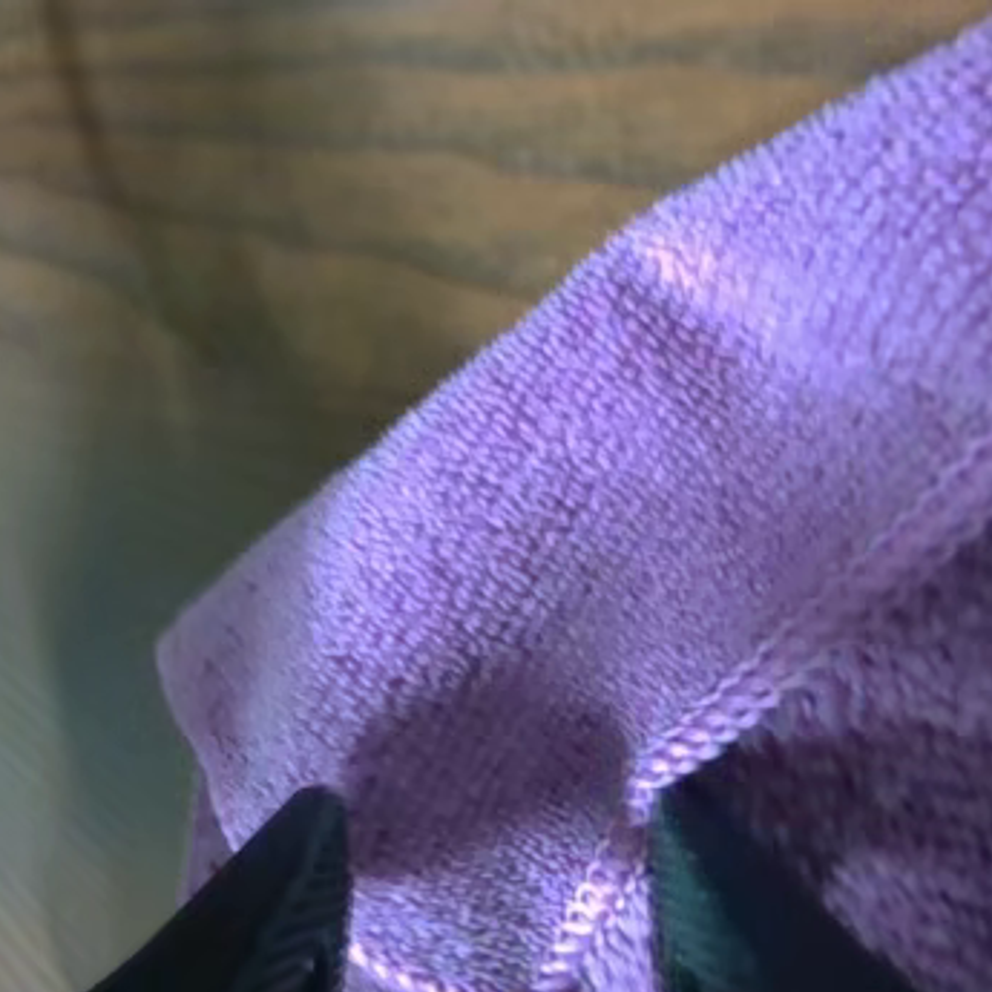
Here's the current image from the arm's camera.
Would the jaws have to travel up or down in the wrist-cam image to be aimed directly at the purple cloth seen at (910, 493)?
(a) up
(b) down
(a)
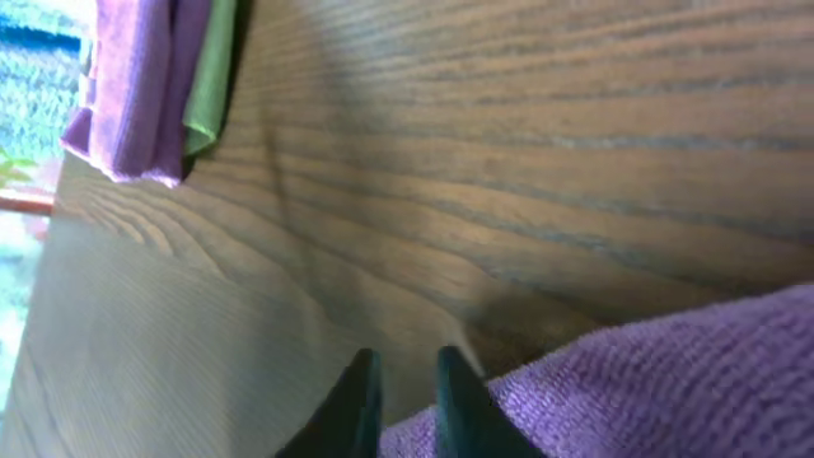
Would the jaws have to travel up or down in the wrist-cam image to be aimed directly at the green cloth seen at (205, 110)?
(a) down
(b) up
(b)
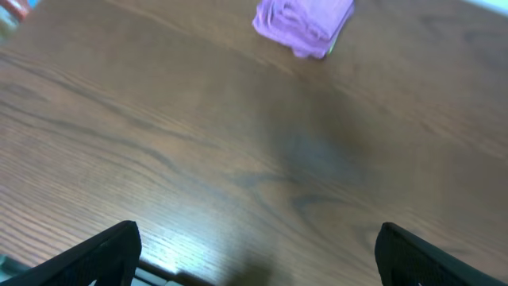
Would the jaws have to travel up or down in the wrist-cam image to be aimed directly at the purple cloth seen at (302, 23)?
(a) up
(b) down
(a)
